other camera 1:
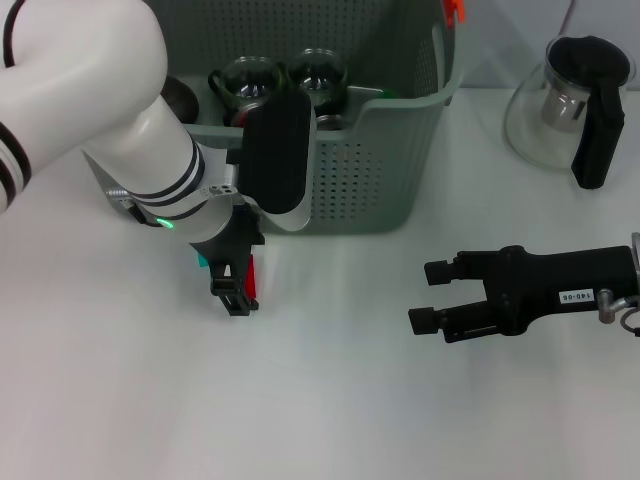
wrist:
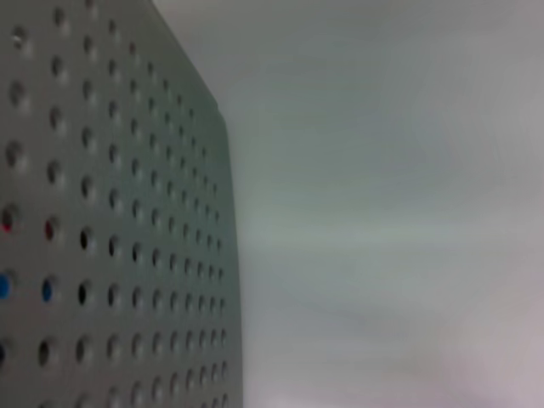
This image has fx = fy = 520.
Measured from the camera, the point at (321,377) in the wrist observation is 19.6 cm away.
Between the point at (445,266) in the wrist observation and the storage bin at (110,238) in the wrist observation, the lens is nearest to the storage bin at (110,238) in the wrist observation.
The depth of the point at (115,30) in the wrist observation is 11.9 cm.
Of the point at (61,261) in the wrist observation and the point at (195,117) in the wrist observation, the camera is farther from the point at (195,117) in the wrist observation.
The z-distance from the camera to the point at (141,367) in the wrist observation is 11.4 cm.
